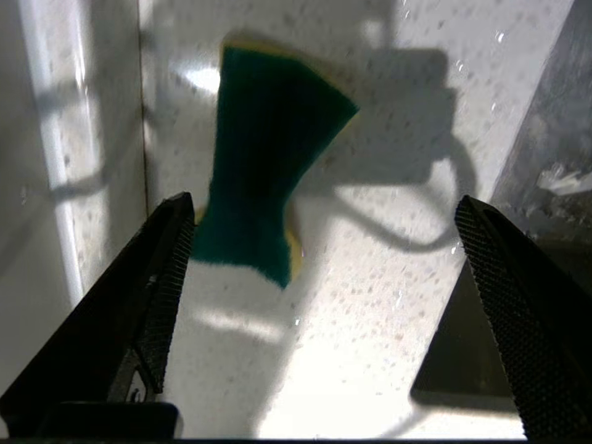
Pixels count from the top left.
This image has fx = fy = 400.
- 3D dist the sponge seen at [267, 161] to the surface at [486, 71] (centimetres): 10.1
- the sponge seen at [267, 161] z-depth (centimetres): 17.0
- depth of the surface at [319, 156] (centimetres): 18.4
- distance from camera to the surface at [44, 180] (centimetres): 15.1
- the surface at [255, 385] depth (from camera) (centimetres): 24.6
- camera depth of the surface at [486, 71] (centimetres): 17.1
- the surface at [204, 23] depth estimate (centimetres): 16.6
